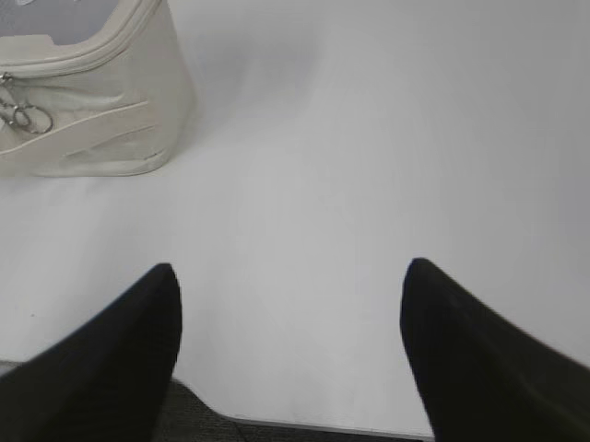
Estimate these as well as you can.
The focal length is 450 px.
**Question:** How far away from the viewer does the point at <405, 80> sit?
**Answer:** 45.6 centimeters

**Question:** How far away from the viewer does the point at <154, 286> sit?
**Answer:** 10.2 centimeters

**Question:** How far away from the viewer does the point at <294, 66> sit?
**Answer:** 48.9 centimeters

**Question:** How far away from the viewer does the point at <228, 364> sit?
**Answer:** 31.5 centimeters

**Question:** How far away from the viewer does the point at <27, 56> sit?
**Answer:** 28.9 centimeters

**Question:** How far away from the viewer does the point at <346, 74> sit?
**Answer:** 47.2 centimeters

